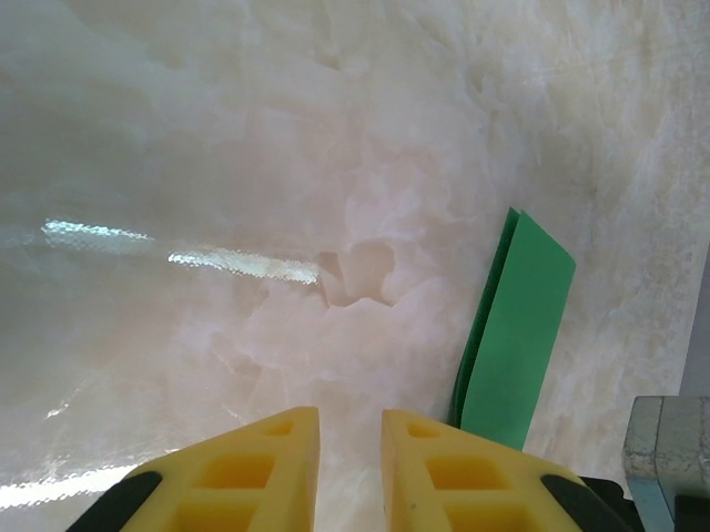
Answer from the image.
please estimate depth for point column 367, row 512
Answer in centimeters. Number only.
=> 20
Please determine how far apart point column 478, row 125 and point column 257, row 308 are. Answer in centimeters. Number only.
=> 14
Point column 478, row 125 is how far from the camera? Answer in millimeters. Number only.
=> 209
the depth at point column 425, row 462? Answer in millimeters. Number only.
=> 68
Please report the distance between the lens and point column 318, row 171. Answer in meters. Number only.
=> 0.15
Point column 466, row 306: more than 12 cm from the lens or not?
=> yep
